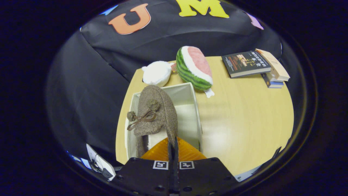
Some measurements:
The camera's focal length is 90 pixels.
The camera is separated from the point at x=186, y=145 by 110 millimeters.
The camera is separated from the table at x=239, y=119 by 278 millimeters.
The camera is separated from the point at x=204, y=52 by 556 millimeters.
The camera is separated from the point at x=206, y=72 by 311 millimeters.
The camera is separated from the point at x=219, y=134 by 279 millimeters.
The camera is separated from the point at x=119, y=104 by 806 millimeters.
